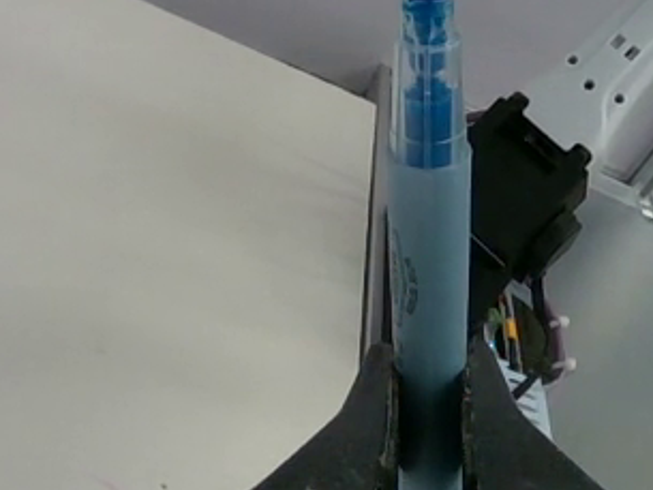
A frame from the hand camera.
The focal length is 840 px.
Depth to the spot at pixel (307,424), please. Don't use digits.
eighteen inches
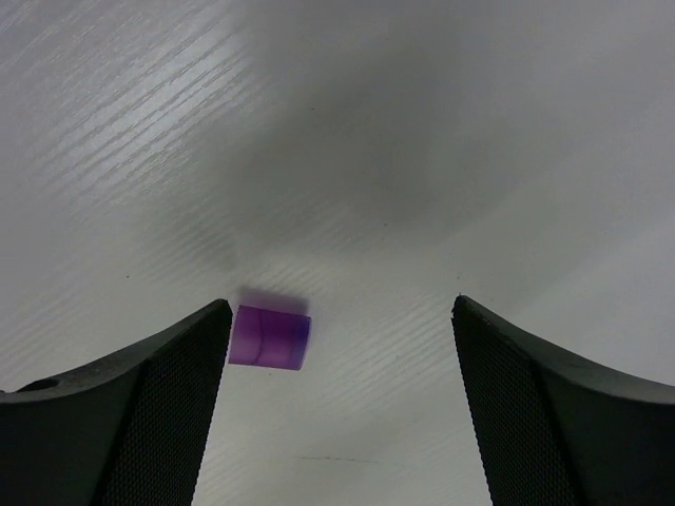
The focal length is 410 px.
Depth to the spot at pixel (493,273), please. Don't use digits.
seven inches
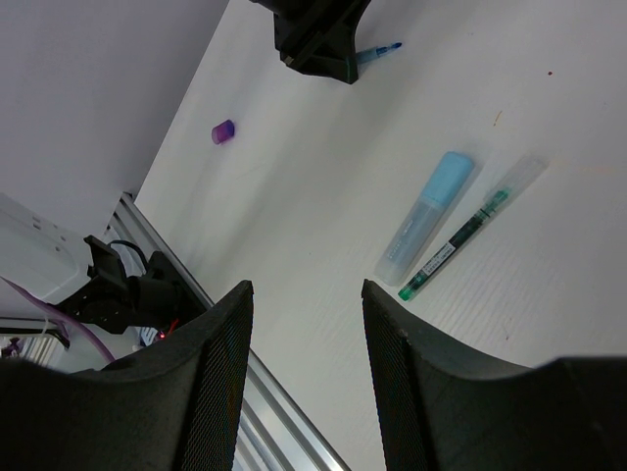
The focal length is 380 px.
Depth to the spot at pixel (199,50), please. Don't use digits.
twenty-seven inches
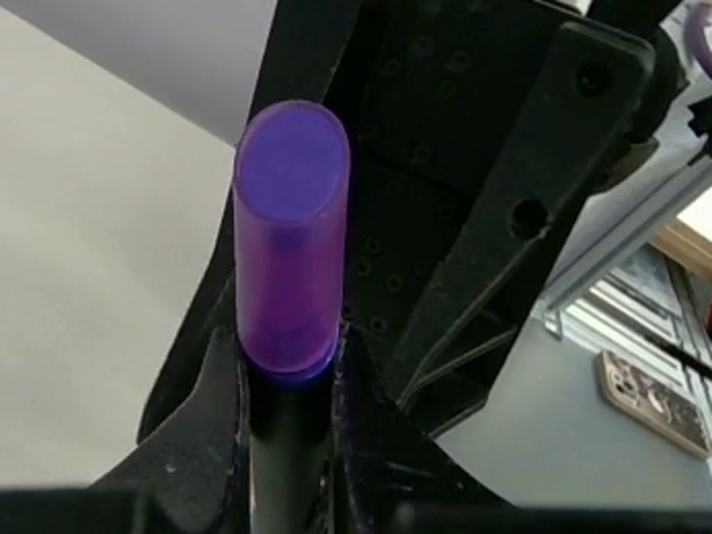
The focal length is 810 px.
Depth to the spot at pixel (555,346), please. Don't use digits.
thirty-four inches
